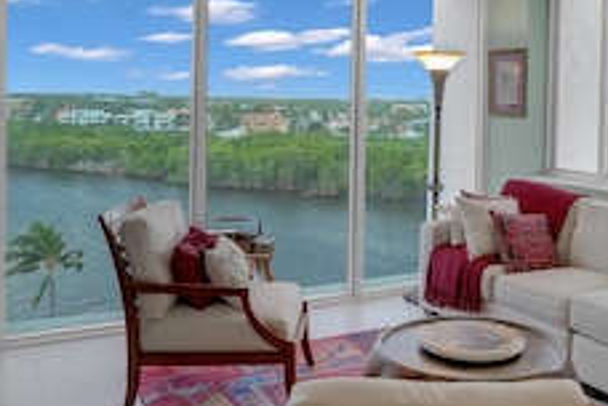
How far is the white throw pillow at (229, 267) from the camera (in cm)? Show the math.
Edge pixels: (218, 235), (239, 308)
True size ≈ 36.3 cm
Size in the image = √((239 - 218)² + (308 - 235)²) = 76 px
Focal length ≈ 760 px
Distance = focal length × true size / size in the image = 760 × 36.3 / 76 = 363.0 cm
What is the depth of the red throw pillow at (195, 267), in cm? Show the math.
Edge pixels: (192, 225), (196, 309)
True size ≈ 39.5 cm
Size in the image = √((196 - 192)² + (309 - 225)²) = 84 px
Distance = focal length × true size / size in the image = 760 × 39.5 / 84 = 357.4 cm
